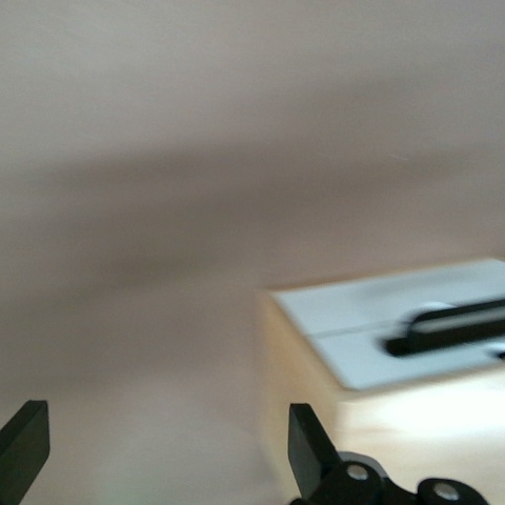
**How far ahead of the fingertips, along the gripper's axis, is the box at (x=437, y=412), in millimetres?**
182 mm

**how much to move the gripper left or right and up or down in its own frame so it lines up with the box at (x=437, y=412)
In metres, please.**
Right by 0.221 m, down by 0.090 m

